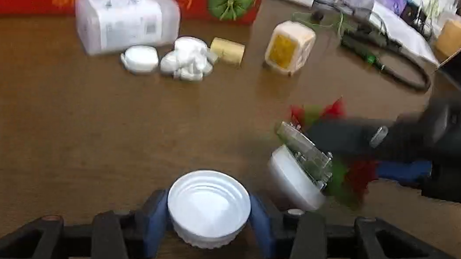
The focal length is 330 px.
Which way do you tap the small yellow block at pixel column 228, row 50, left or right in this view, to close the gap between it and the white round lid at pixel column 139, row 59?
Left
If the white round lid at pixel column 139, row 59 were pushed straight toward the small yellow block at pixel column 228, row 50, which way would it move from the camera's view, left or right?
Right
